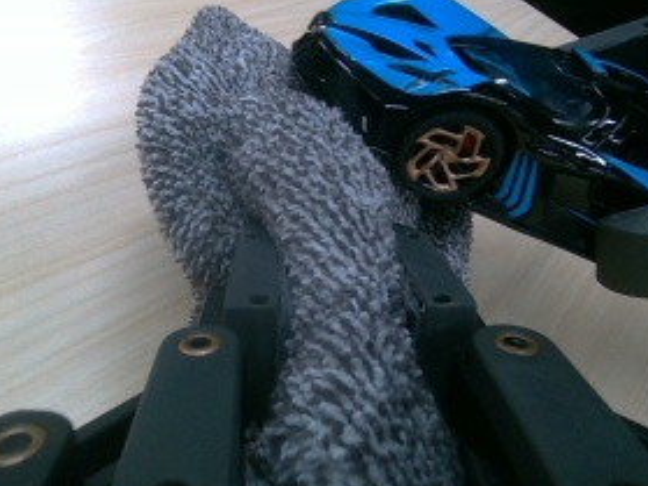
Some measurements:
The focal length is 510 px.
Figure out the depth difference between the spot at pixel <12, 231> and the closer spot at pixel <391, 108>
I need it in centimetres. -> 5.3 cm.
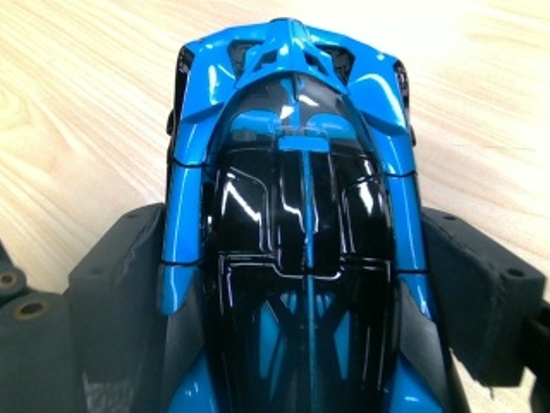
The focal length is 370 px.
Figure out the depth difference between the spot at pixel <30, 274> and the closer spot at pixel <162, 382>
I need it in centimetres. -> 12.2 cm.
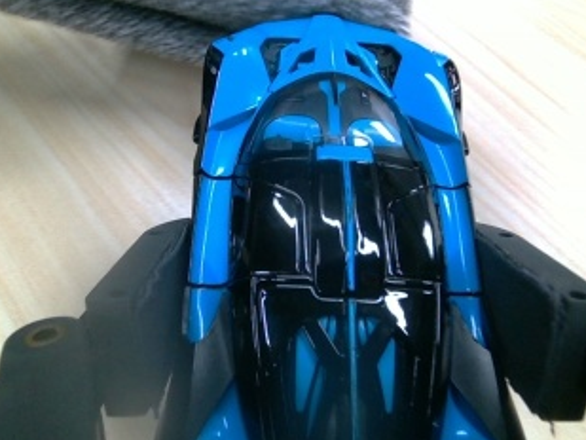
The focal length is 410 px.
Figure out the depth difference between the spot at pixel <150, 91> and the closer spot at pixel <330, 131>
I need it in centimetres. -> 8.5 cm.
